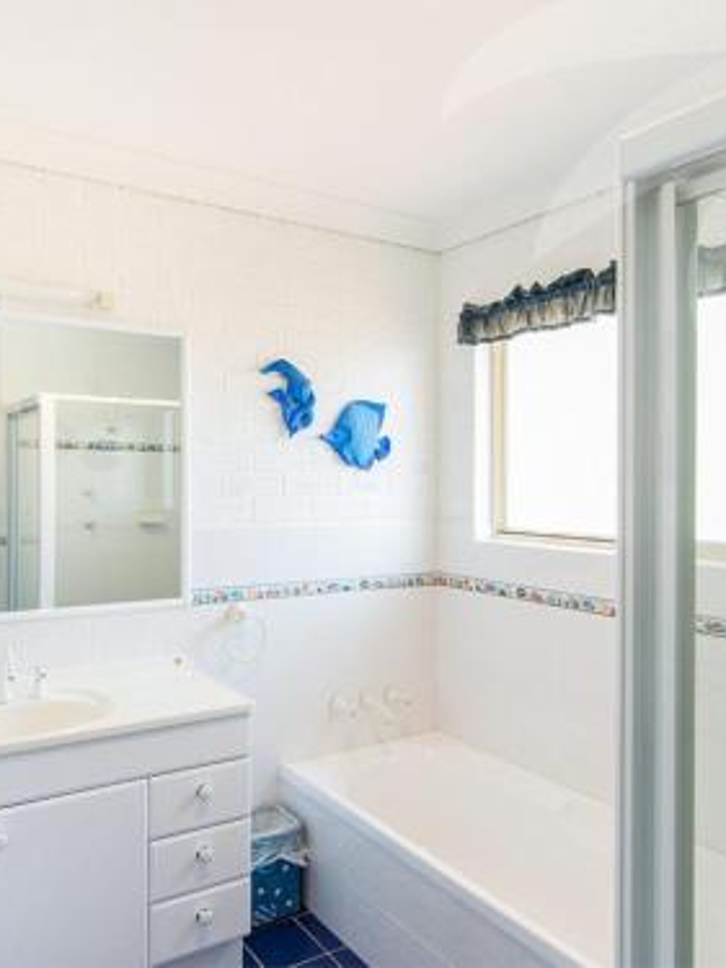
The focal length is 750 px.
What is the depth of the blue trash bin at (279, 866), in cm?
243.8
